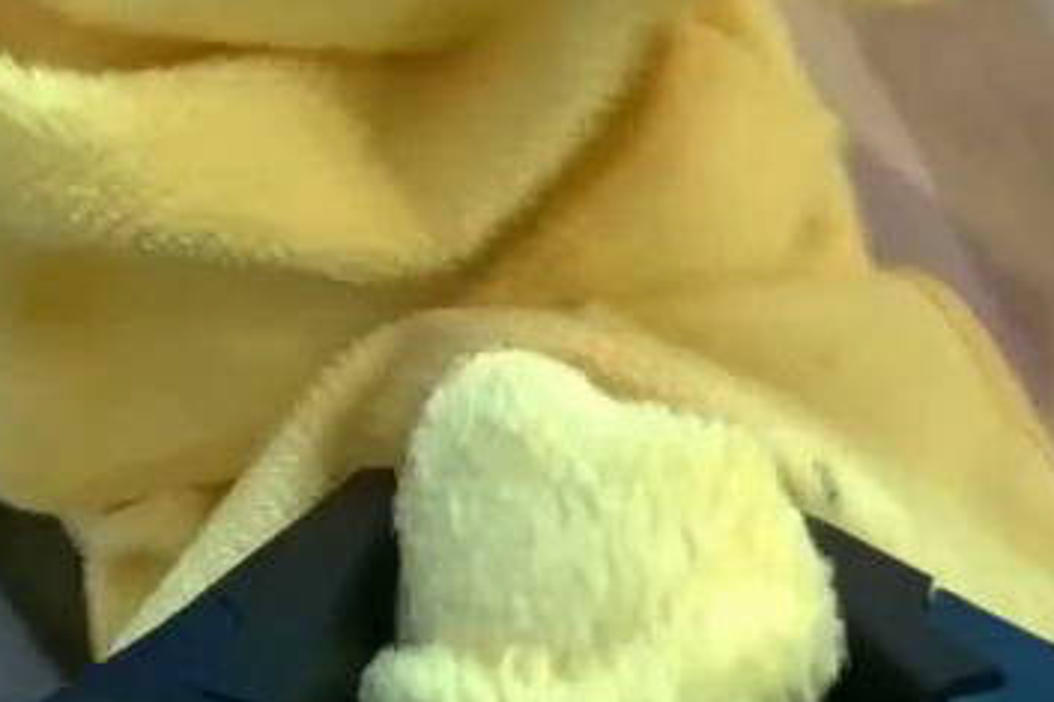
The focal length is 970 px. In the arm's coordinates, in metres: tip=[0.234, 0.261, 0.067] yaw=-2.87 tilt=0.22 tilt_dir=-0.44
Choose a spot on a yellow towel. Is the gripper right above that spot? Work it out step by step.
Yellow towel: at (577, 595)
Where the gripper would land: (548, 508)
Offset right in the image ≈ 0.004 m
Offset up in the image ≈ 0.008 m (as if seen from straight overhead; perspective puts the point's pixel below the landing spot)
Image right, in the arm's axes = (cos(yaw), sin(yaw)) = (cos(-2.87), sin(-2.87)) = (-0.963, -0.268)
Image up, in the arm's axes = (-sin(yaw), cos(yaw)) = (0.268, -0.963)
Move = offset right × image right + offset up × image up = 0.004 × (-0.963, -0.268) + 0.008 × (0.268, -0.963) = (-0.002, -0.009) m
New position = tip + move = (0.234, 0.261) + (-0.002, -0.009) = (0.232, 0.252) m
Distance to move = √((-0.002)² + (-0.009)²) = 0.009 m
Lined up (within 0.02 m)? 0.009 < 0.02, so yes
